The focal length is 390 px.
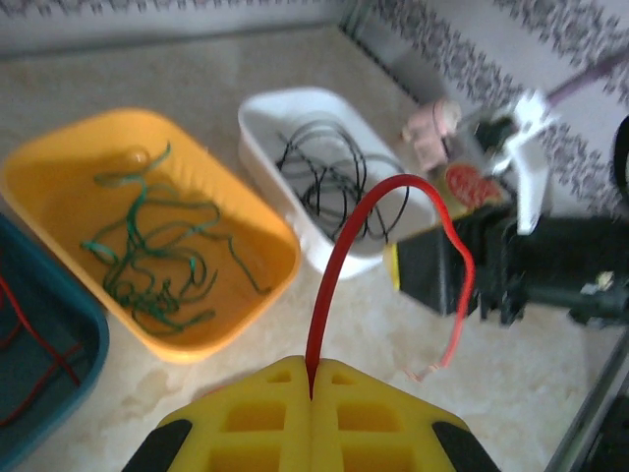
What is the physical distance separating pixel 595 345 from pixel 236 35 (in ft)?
2.272

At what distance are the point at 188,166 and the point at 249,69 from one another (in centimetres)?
26.3

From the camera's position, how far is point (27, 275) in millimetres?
309

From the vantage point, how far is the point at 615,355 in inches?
19.56

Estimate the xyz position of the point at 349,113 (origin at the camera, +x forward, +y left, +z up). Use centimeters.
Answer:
(50.1, -5.4, 16.3)

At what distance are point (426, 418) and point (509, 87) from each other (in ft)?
2.302

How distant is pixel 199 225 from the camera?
15.87 inches

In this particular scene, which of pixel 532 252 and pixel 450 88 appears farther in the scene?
pixel 450 88

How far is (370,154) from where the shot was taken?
49.7 centimetres

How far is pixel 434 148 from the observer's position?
1.819ft

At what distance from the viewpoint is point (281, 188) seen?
39.3 centimetres

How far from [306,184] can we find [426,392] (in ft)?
0.896

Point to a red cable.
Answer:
(339, 246)

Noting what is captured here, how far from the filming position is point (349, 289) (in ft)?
1.398

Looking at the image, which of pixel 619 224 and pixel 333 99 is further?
pixel 333 99

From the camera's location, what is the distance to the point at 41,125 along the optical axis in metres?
0.416

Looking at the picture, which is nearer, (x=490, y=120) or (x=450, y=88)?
(x=490, y=120)

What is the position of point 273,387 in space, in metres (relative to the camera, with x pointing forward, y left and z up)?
(0.076, 0.007, -0.029)
